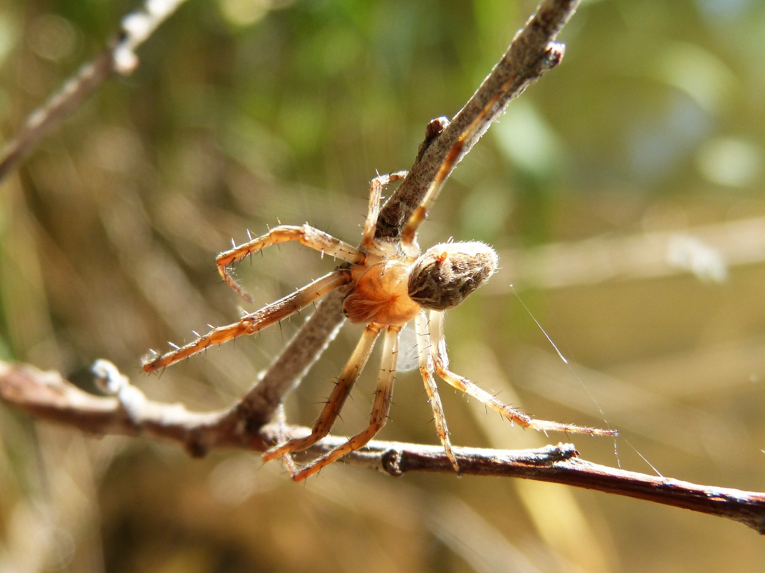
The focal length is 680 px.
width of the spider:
1.8 centimeters
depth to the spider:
3.6 centimeters
